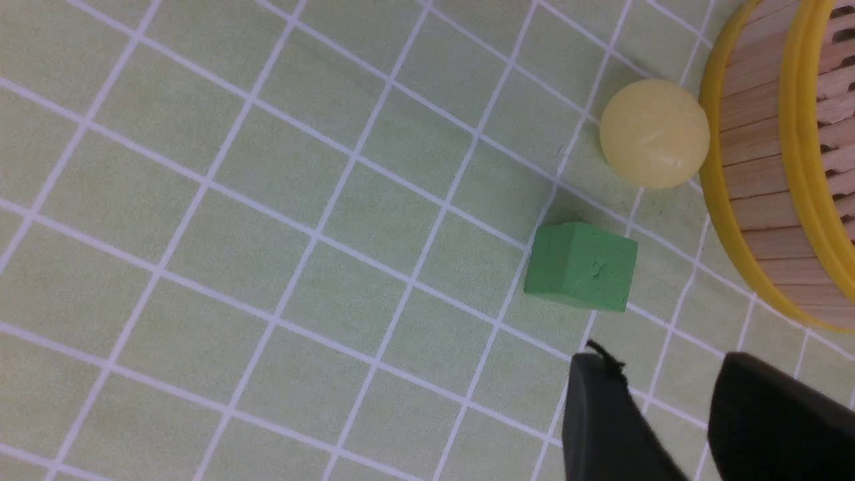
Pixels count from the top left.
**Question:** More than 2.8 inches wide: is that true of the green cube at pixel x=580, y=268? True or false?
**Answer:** False.

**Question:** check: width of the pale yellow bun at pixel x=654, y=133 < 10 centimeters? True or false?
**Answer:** True.

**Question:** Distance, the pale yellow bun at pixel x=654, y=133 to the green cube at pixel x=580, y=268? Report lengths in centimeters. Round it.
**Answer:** 8

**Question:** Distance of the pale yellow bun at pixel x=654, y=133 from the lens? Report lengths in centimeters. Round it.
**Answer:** 29

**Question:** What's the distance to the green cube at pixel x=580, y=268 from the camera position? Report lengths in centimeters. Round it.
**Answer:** 27

